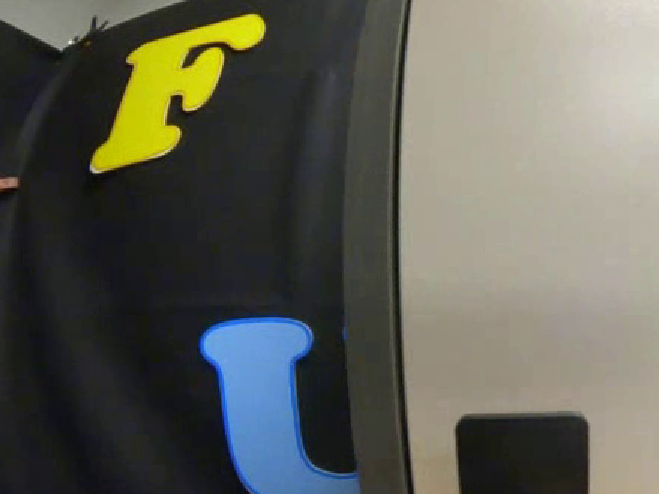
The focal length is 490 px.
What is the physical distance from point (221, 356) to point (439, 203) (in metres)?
0.55

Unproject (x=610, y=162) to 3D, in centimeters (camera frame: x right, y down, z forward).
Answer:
(7.6, -3.2, 12.4)

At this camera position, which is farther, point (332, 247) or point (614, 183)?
point (332, 247)

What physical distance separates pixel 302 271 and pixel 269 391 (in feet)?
0.57

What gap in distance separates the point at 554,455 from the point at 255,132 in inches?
26.77

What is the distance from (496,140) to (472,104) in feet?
0.05

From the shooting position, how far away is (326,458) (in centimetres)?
55.7

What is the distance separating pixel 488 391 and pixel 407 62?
120 millimetres

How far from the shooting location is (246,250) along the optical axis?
66.7cm

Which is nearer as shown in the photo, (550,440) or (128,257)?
(550,440)

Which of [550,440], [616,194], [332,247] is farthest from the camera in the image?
[332,247]

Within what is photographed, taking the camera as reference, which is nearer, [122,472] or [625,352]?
[625,352]

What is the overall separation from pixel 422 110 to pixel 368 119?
16 millimetres

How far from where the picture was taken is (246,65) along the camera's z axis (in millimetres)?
742

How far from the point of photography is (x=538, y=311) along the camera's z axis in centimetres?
12.3

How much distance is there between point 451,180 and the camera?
0.452 feet

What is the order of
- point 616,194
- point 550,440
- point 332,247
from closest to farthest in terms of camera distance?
point 550,440
point 616,194
point 332,247

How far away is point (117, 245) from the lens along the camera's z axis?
75.4 centimetres

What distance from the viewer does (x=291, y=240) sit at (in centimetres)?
64.6

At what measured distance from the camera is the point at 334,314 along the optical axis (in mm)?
601

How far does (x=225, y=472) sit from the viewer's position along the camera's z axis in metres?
0.61

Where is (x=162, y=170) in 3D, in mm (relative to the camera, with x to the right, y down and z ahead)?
(-273, -150, 750)

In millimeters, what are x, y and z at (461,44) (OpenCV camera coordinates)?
(35, -79, 148)
